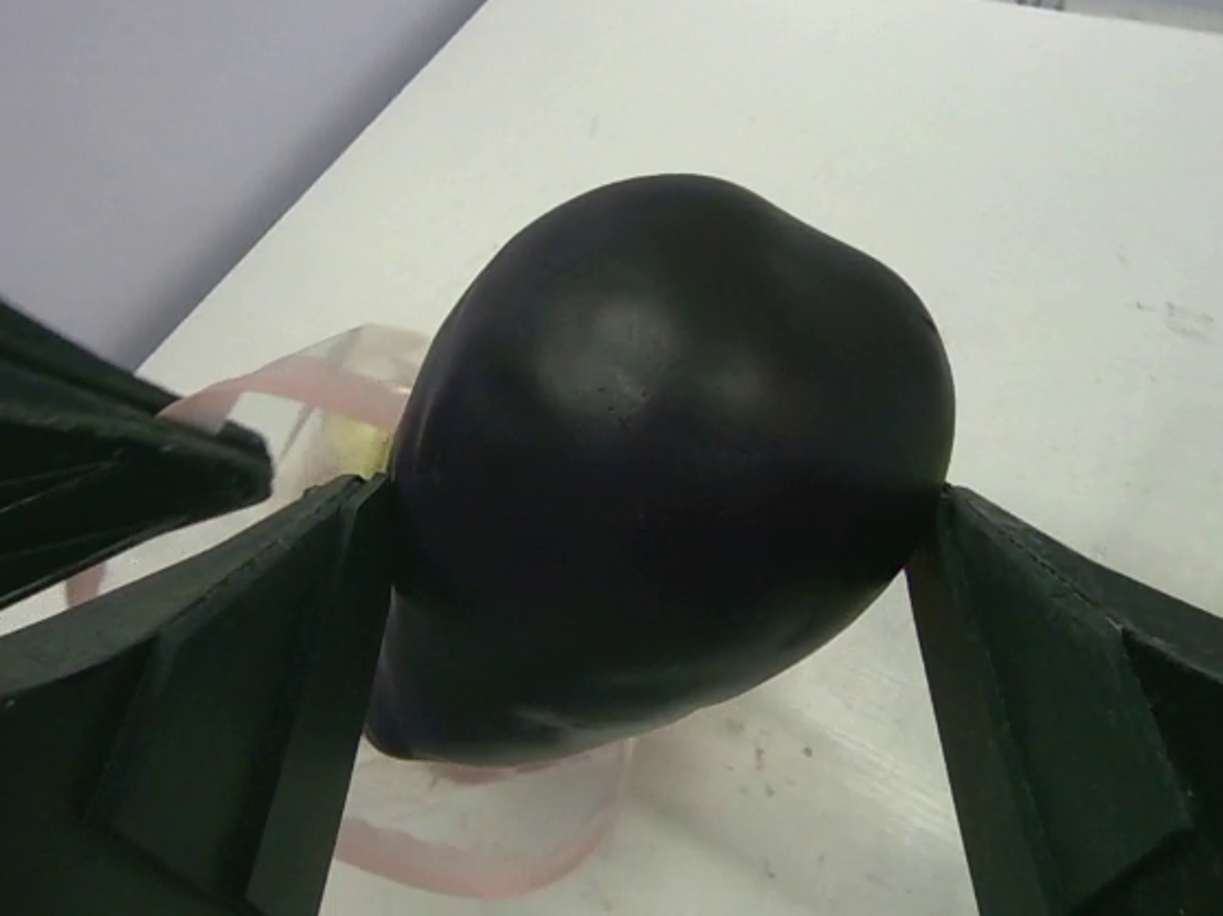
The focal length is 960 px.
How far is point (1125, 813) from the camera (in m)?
0.080
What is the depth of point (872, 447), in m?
0.120
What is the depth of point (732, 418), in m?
0.113
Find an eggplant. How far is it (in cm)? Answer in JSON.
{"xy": [672, 444], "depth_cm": 11.3}
